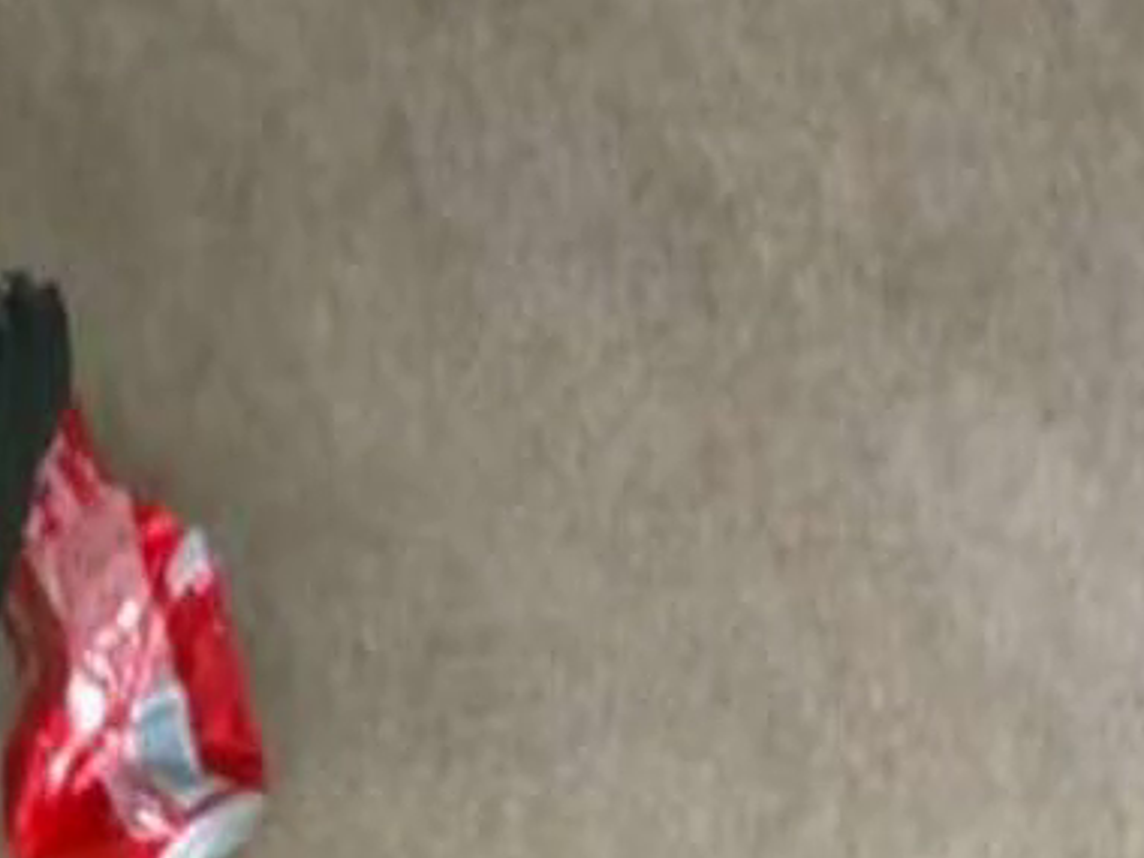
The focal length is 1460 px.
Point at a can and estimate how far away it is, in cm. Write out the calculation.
Location: (124, 699)
Opposite edges: (22, 680), (248, 680)
Size in pixels = 248 - 22 = 226 px
Real size: about 6.4 cm
Distance = focal length * real size / size in pixels = 1460 * 6.4 / 226 = 41.3 cm
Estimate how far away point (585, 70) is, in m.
0.556
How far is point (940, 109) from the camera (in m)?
0.582
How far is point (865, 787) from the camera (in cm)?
48.9
